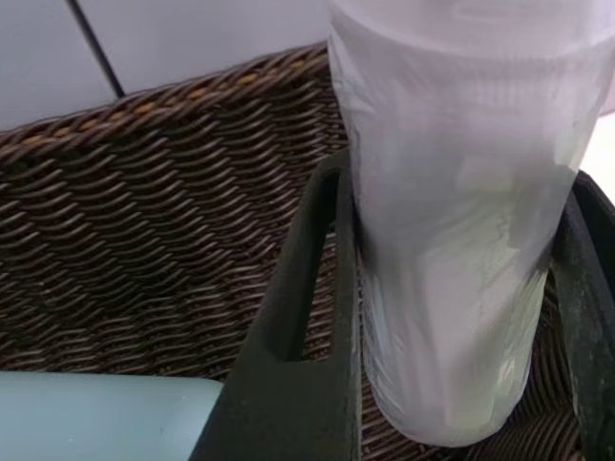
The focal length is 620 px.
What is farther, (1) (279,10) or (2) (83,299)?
(2) (83,299)

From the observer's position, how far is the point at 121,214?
276 mm

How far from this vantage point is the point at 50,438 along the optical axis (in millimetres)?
199

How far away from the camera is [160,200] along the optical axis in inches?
10.91

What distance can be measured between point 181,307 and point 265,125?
10.0cm

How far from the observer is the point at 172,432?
19.7cm

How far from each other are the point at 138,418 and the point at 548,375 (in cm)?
13.4

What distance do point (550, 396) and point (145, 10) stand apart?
0.194 m

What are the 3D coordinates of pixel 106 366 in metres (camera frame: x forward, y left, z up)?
(0.295, 0.087, -0.060)

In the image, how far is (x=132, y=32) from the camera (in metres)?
0.231

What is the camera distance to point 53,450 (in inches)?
7.73

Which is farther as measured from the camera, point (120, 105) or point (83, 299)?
point (83, 299)

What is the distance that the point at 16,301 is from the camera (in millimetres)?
295

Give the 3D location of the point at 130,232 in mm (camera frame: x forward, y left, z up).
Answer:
(284, 75, 0)

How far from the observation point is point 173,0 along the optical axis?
0.225m

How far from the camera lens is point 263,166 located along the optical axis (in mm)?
281

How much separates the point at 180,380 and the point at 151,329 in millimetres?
88

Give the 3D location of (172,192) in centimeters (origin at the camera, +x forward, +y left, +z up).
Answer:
(27.6, 5.6, 1.7)

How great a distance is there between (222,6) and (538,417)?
0.184m

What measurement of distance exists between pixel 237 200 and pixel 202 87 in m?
0.060
